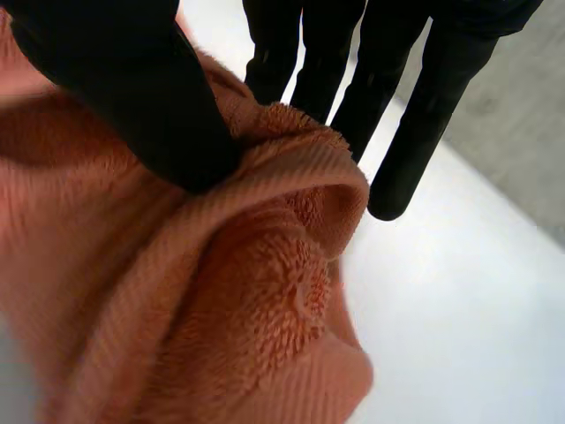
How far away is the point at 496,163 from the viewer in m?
0.496

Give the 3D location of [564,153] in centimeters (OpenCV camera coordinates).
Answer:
(37.2, -7.3, 44.9)

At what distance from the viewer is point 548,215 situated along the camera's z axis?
476 millimetres

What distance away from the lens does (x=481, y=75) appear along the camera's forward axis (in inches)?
18.76

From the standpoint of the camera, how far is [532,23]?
1.420 feet

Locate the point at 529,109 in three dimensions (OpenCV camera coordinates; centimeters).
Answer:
(33.1, -13.3, 45.7)

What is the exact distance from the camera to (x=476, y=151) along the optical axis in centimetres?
50.6

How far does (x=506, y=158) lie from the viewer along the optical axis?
0.487 metres

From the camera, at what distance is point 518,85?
0.457 meters

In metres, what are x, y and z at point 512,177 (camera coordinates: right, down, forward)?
(0.331, -0.044, 0.489)

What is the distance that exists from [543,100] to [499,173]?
10.6cm

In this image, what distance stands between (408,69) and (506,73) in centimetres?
13.0

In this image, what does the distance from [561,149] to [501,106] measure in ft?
0.302

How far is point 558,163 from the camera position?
0.455 m

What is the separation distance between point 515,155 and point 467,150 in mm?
60

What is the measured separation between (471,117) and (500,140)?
0.164 feet

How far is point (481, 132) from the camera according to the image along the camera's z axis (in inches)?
19.48
